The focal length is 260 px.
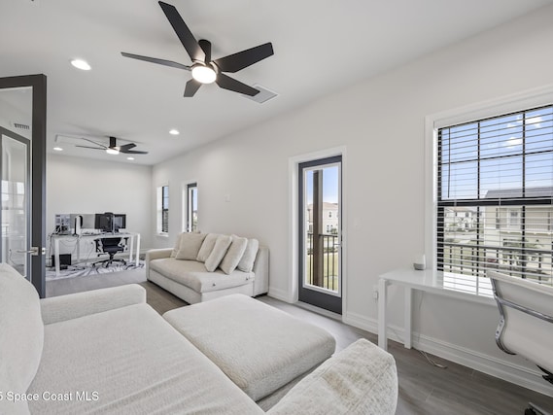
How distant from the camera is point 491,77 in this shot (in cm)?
205

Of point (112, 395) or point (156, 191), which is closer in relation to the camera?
point (112, 395)

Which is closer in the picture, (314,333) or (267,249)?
(314,333)

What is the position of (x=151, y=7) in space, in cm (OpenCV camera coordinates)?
(-88, -141, 184)

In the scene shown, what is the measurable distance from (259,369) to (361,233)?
193 cm

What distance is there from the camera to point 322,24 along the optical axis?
2.01 m

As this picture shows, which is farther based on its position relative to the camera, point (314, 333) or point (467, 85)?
point (467, 85)

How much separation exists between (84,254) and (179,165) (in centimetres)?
340

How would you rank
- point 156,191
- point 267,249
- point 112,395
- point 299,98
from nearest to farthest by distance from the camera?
1. point 112,395
2. point 299,98
3. point 267,249
4. point 156,191

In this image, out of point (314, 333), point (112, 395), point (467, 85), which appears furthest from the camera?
point (467, 85)

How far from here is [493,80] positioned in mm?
2041

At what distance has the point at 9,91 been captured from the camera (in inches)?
86.3

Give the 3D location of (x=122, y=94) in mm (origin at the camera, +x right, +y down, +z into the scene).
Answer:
(-1898, -1393, 3232)

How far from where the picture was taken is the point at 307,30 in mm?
2075

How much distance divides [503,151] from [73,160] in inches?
330

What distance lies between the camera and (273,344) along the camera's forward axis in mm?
1532

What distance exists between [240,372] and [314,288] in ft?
7.65

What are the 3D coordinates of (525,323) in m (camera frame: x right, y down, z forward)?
(1.41, 0.66, 1.47)

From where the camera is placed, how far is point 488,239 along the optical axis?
2111 mm

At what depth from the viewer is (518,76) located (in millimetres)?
1935

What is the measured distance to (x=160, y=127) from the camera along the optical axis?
14.7 ft

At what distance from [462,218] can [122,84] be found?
373 centimetres

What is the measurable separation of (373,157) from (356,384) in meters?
2.41
